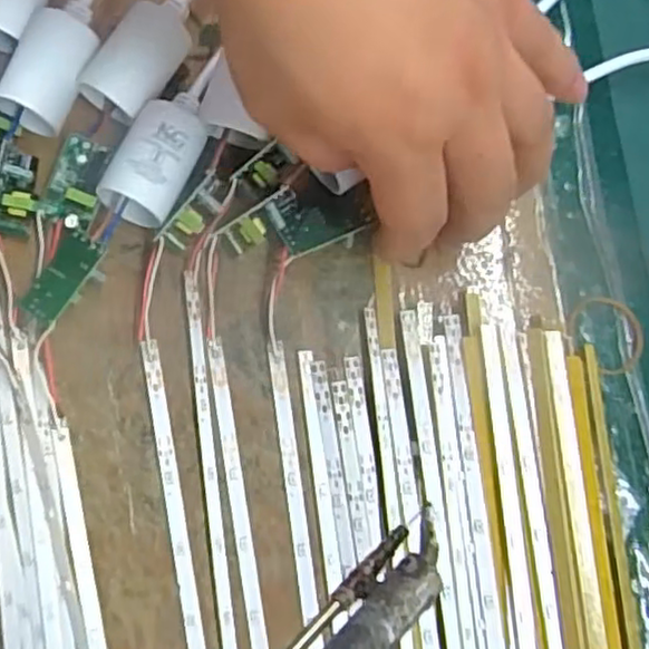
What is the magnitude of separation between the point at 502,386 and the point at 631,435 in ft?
0.199

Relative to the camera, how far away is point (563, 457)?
278 mm

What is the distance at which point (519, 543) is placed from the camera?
0.901 ft

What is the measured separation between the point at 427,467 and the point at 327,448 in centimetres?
3.8

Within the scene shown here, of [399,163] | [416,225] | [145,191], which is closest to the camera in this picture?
[399,163]

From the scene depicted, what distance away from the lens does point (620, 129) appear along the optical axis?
31.6cm

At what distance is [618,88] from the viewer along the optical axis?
1.037 feet

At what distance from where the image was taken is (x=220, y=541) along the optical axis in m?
0.280

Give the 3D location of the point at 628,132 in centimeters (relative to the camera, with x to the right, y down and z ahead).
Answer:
(13.2, -8.4, 31.6)

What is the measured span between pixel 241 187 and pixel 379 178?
87 millimetres

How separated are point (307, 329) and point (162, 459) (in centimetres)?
7.4

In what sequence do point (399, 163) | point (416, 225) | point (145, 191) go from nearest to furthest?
point (399, 163) < point (416, 225) < point (145, 191)

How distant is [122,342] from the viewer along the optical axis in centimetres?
28.6

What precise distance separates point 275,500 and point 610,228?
0.177 metres

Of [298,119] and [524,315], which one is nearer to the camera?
[298,119]

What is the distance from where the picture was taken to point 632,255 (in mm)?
310

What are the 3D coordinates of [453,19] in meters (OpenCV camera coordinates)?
(0.036, -0.085, 0.198)

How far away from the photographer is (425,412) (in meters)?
0.282

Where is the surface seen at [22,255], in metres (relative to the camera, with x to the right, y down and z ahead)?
(-0.122, -0.028, 0.291)

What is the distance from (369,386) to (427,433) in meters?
0.028

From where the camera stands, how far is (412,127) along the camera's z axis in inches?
7.89

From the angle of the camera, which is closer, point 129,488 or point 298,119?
point 298,119

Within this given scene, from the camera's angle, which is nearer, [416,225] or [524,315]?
[416,225]
